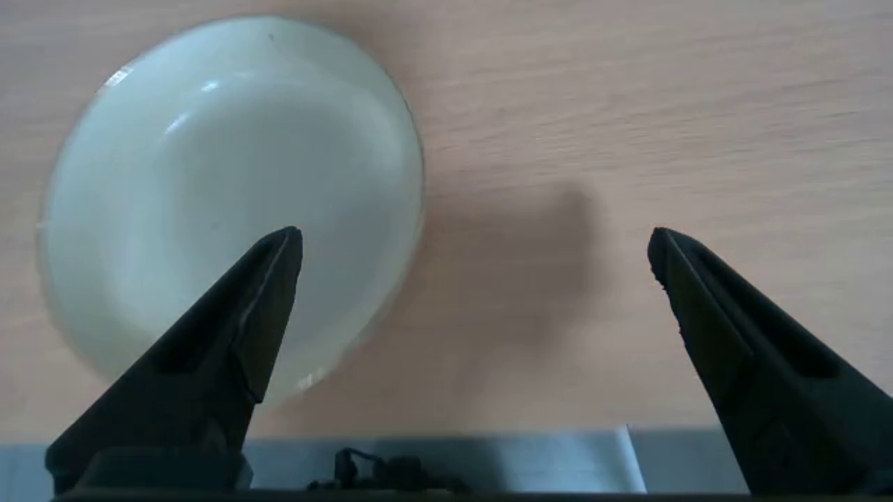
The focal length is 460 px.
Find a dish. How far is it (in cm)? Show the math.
Location: (230, 195)
Endpoints: (54, 175), (420, 233)
Size in pixels = √((420 − 54)² + (233 − 175)²) = 371 px
True size ≈ 14.1 cm
Depth = focal length × true size / size in pixels = 460 × 14.1 / 371 = 17.5 cm
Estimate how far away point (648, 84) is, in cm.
17.6
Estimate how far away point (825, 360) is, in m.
0.076
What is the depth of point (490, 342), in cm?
15.6
